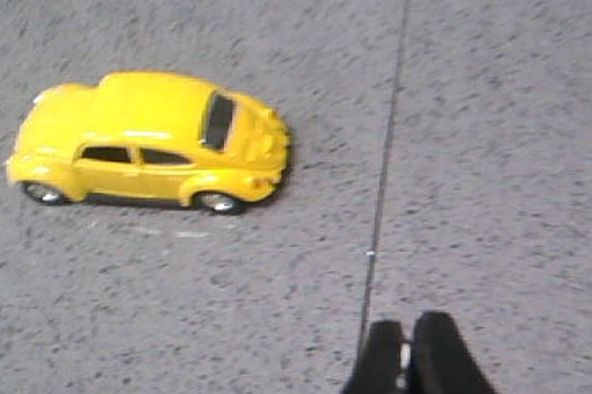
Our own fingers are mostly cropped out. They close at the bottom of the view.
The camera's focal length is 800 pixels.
To center on the yellow beetle located at [146, 136], the arm must translate left.
The distance from the camera to the yellow beetle located at [146, 136] is 0.29 m.
